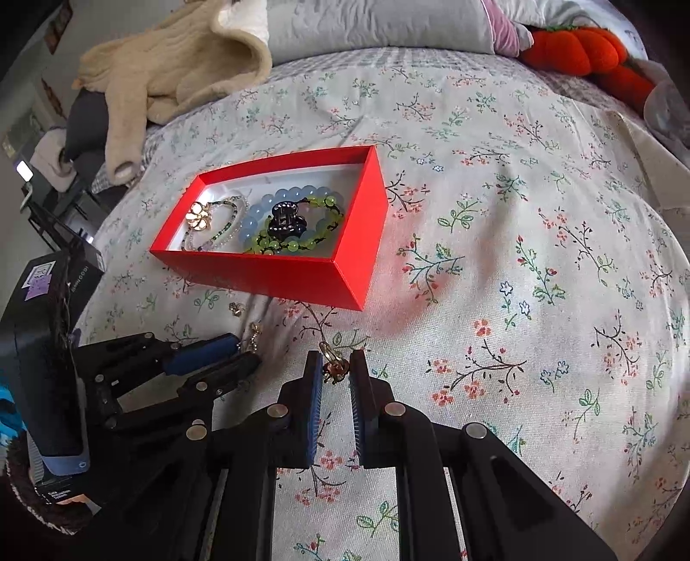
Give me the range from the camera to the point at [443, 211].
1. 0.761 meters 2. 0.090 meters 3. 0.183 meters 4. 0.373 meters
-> 3.
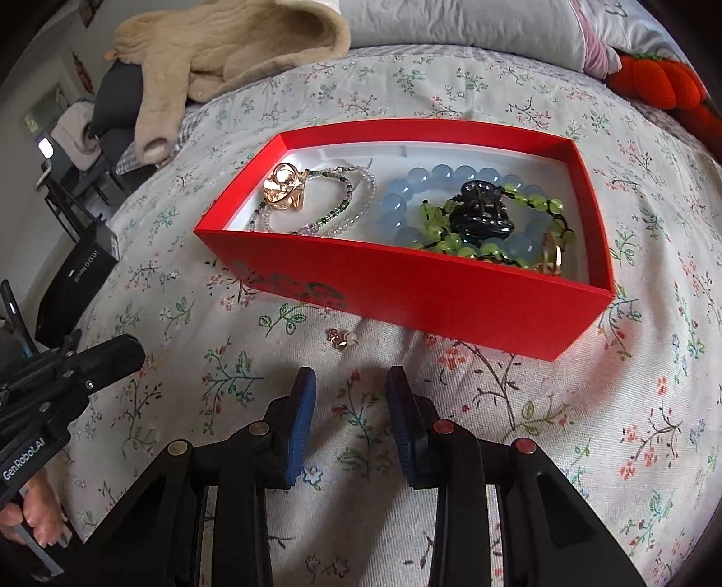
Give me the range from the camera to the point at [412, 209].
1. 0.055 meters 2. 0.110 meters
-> 2.
